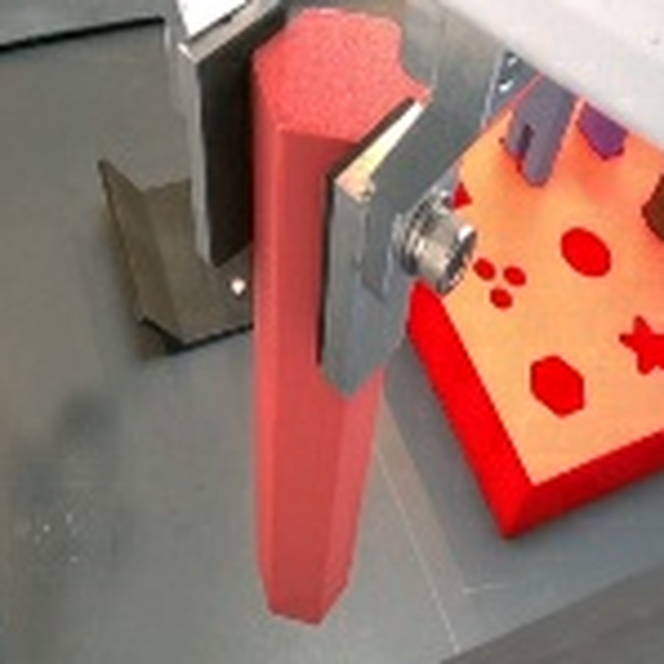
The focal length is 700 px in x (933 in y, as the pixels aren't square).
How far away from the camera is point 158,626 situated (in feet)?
1.222

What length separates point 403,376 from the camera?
1.588 feet

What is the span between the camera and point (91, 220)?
0.518 m

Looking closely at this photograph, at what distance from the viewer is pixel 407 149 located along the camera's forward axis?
0.110 m

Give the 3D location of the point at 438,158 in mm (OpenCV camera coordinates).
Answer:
(16, -19, 108)

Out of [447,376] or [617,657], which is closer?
[617,657]

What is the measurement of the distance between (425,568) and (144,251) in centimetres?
24.7

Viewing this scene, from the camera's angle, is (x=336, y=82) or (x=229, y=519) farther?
(x=229, y=519)

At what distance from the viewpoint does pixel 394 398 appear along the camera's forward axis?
0.474 m

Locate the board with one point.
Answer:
(630, 363)

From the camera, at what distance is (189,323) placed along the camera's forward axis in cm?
47.4

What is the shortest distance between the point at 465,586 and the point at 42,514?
254 mm

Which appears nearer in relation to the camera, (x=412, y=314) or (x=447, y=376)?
(x=447, y=376)

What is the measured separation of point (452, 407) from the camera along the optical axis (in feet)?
1.516

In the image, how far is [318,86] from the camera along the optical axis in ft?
0.430

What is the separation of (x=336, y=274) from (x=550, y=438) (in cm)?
31.6

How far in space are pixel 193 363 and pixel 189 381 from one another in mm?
11

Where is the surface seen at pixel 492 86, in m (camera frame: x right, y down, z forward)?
(0.021, -0.024, 0.098)
